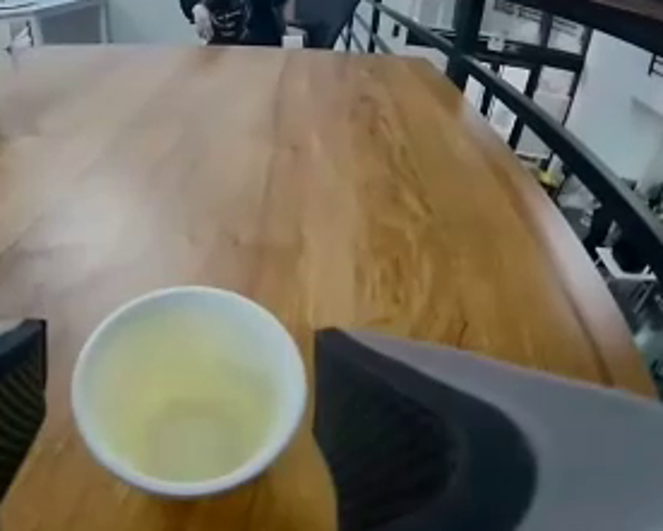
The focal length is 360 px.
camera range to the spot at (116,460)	10.1 centimeters
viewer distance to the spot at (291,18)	143.2 centimeters
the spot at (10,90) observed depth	40.4 centimeters
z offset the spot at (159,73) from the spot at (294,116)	6.8 centimeters
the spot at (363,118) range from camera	47.6 centimeters
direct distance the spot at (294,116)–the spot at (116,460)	43.6 centimeters
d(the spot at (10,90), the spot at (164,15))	270.7 centimeters
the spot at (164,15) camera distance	230.8 centimeters
